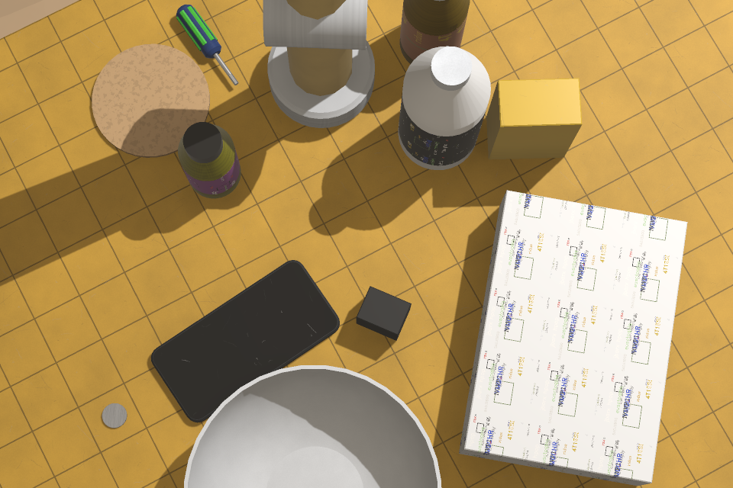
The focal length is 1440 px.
Query: Tell me how wide the box at pixel (574, 338) is. (Unit: inches) Leave out the unit.
Result: 5.9
Query: Estimate the actual length of the box at pixel (574, 338). (Unit: inches) Leave out the unit.
Result: 8.4
Query: Compute the depth of the box at pixel (574, 338) in camera coordinates. (Unit: inches) Leave out the unit.
Result: 44.4
